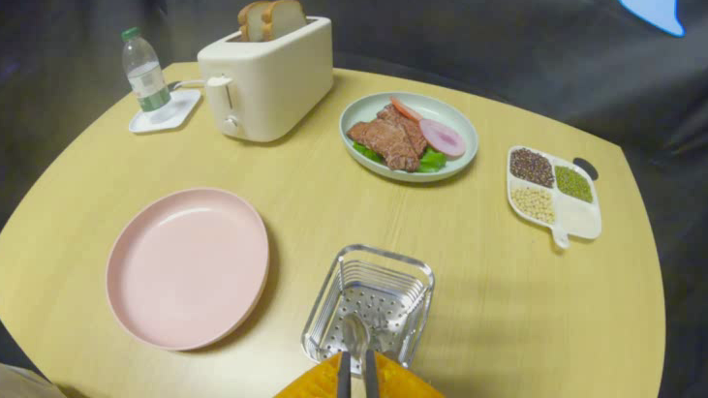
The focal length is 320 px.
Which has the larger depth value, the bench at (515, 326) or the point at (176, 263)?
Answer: The point at (176, 263)
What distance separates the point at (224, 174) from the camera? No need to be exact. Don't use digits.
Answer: Forty-two centimetres
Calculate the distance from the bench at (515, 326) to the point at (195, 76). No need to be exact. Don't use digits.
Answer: Eighty-four centimetres
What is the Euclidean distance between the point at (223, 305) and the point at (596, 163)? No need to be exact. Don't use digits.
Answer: Sixty-three centimetres
